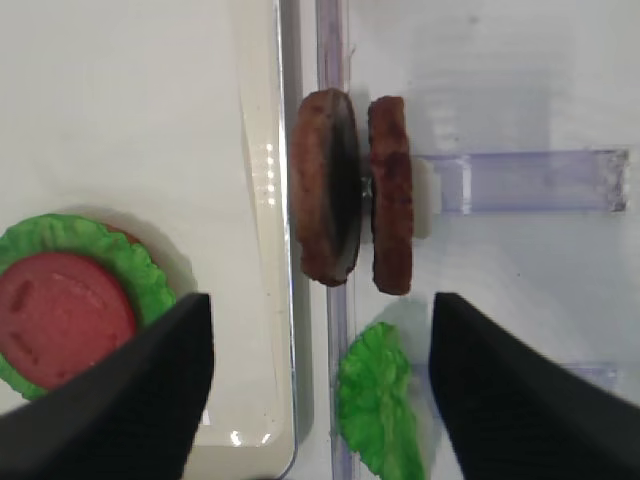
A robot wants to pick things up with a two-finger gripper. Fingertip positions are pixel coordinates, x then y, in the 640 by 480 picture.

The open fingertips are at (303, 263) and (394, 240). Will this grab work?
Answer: No

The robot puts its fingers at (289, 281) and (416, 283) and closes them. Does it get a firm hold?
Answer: No

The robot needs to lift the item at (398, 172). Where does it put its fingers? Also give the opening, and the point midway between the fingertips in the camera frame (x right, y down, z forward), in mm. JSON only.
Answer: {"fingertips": [[345, 196], [432, 191]], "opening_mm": 38, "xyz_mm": [29, -13, 213]}

